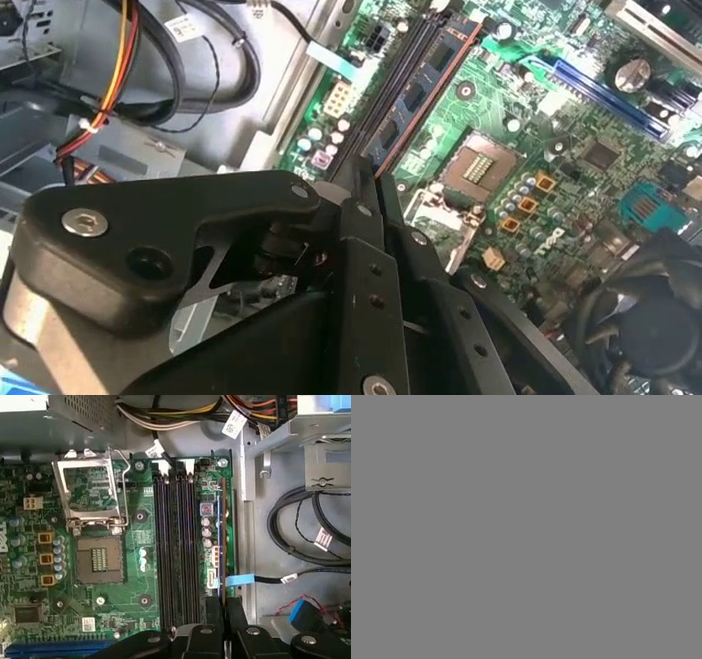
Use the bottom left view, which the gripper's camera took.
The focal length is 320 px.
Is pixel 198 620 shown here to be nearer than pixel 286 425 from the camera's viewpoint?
No

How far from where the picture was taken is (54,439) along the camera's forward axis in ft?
0.714

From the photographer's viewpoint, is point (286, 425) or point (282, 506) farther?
point (282, 506)

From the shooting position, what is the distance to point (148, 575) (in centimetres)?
29.3

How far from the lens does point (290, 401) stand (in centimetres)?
24.9

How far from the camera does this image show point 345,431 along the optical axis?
180 mm

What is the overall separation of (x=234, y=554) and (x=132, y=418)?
0.147 metres

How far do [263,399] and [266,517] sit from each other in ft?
0.343

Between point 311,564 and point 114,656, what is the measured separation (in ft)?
0.795

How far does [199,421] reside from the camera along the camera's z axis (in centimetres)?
28.3

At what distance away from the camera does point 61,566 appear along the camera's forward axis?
0.960 ft

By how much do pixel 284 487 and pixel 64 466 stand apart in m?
0.191

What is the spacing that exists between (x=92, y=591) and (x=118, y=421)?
149 mm

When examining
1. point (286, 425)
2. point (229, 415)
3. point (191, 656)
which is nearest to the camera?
point (191, 656)

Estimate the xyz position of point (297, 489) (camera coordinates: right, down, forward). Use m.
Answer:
(0.109, -0.033, 0.281)

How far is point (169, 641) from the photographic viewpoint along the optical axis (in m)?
0.109

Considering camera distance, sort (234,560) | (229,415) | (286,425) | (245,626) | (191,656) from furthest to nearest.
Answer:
1. (234,560)
2. (229,415)
3. (286,425)
4. (245,626)
5. (191,656)

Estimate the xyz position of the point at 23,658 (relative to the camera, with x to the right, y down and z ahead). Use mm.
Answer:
(-135, 116, 304)

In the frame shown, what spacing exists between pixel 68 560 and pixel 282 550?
7.59 inches

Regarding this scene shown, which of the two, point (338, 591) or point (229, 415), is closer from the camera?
point (229, 415)

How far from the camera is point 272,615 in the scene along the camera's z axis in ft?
1.010

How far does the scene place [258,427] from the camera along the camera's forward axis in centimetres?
24.1

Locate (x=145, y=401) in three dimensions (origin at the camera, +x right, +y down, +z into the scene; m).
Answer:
(-0.026, -0.112, 0.283)
